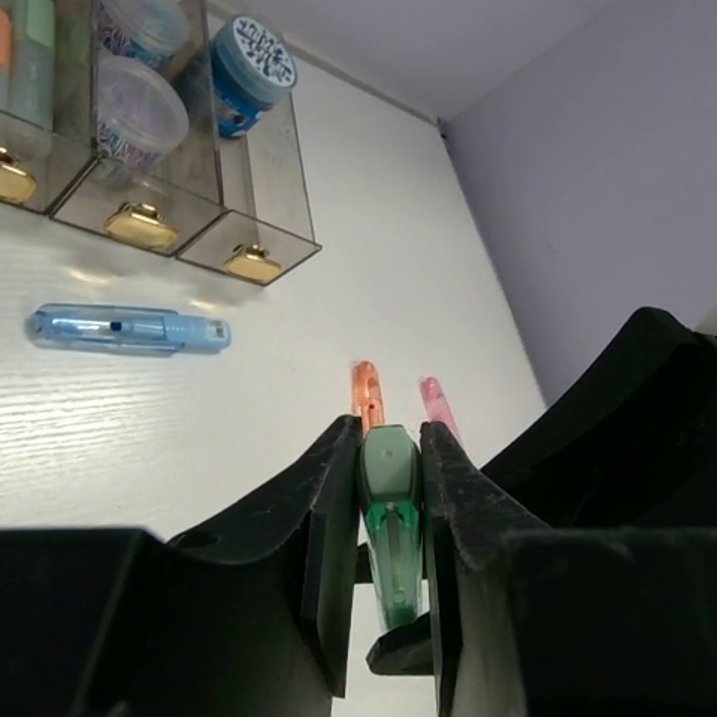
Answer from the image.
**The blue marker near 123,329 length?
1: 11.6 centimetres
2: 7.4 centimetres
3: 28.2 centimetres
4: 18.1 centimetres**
1

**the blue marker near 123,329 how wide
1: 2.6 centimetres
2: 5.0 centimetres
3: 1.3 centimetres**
1

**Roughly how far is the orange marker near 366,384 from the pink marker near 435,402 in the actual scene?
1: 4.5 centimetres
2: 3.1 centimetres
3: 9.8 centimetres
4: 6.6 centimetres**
3

